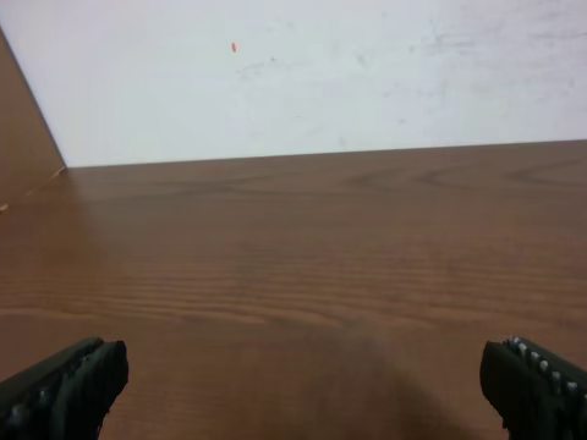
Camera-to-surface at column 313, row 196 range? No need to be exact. 506 mm
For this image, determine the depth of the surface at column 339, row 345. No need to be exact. 300 mm
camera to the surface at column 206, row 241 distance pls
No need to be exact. 450 mm
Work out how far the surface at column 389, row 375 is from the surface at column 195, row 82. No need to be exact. 499 mm
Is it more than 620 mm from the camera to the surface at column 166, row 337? No
